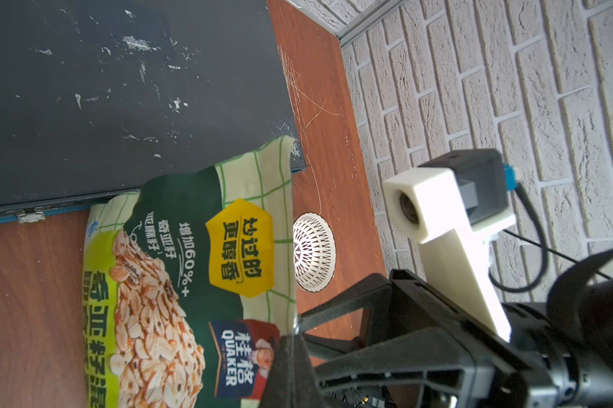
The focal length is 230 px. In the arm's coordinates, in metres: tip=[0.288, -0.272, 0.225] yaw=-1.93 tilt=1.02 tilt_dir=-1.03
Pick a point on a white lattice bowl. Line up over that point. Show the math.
White lattice bowl: pixel (314, 250)
Where the gripper would land: (262, 334)
Gap right in the image ≈ 0.235 m
Gap up in the image ≈ 0.067 m
Image right, in the arm's axes = (cos(yaw), sin(yaw)) = (cos(-1.93), sin(-1.93)) = (-0.352, -0.936)
Image up, in the arm's axes = (-sin(yaw), cos(yaw)) = (0.936, -0.352)
Move = gap right · image right + gap up · image up = 0.235 · (-0.352, -0.936) + 0.067 · (0.936, -0.352) = (-0.020, -0.244) m
Target = tip + move = (0.288, -0.272) + (-0.020, -0.244) = (0.268, -0.516) m
Length of the move = √((-0.020)² + (-0.244)²) = 0.245 m
Lined up already (within 0.02 m)? 0.245 ≥ 0.02, so no
